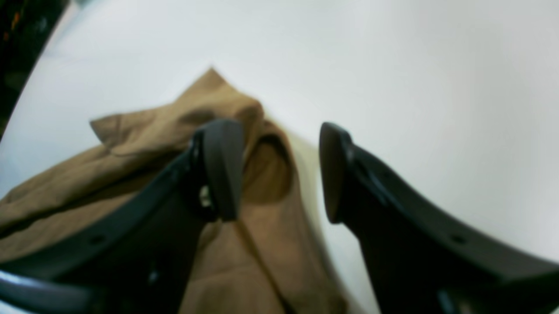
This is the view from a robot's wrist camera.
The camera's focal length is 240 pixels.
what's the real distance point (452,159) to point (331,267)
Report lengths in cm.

9.9

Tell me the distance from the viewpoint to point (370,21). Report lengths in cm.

20.7

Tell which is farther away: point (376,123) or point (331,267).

point (376,123)

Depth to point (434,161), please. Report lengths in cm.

14.9

